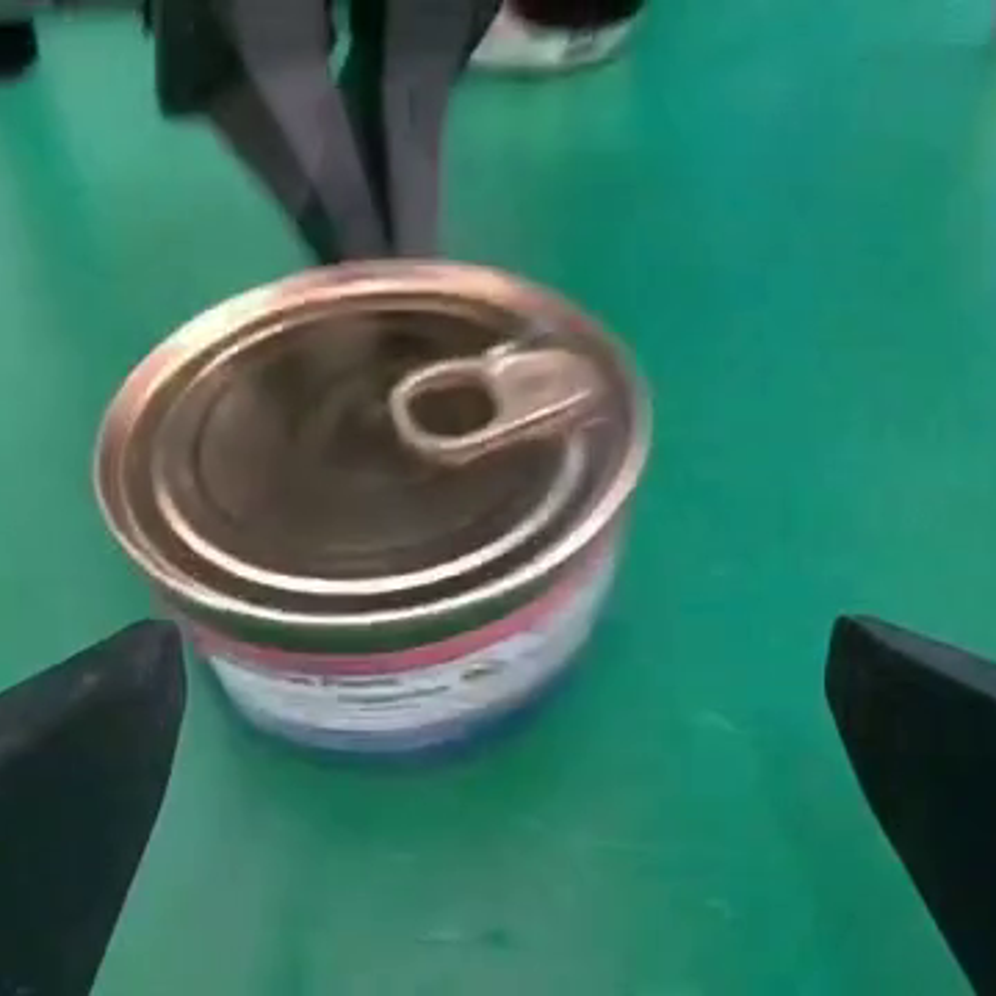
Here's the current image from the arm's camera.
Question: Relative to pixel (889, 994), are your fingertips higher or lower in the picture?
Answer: higher

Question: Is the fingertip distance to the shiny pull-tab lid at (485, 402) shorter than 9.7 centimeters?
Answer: yep

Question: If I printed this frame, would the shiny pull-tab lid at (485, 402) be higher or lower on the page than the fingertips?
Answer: higher

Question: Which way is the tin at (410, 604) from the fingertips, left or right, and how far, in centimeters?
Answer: 1.2 centimeters to the left

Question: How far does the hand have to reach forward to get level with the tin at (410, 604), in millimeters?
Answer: 8 millimeters

